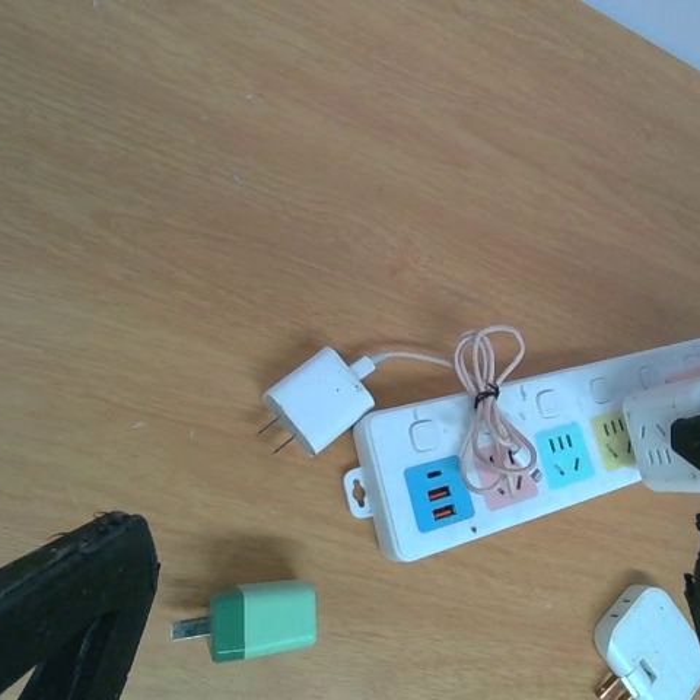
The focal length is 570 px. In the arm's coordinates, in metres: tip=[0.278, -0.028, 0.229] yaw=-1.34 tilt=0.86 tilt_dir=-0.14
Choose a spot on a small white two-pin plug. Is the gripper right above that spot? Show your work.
Small white two-pin plug: at (648, 645)
Where the gripper would land: (251, 541)
Error right in the picture ≈ 0.232 m
Error up in the picture ≈ -0.057 m
Picture right, in the arm's axes = (cos(yaw), sin(yaw)) = (cos(-1.34), sin(-1.34)) = (0.229, -0.973)
Picture up, in the arm's axes = (-sin(yaw), cos(yaw)) = (0.973, 0.229)
Move = error right × picture right + error up × picture up = 0.232 × (0.229, -0.973) + (-0.057) × (0.973, 0.229) = (-0.002, -0.239) m
New position = tip + move = (0.278, -0.028) + (-0.002, -0.239) = (0.276, -0.267) m
Distance to move = √((-0.002)² + (-0.239)²) = 0.239 m
Lined up (within 0.02 m)? 0.239 ≥ 0.02, so no
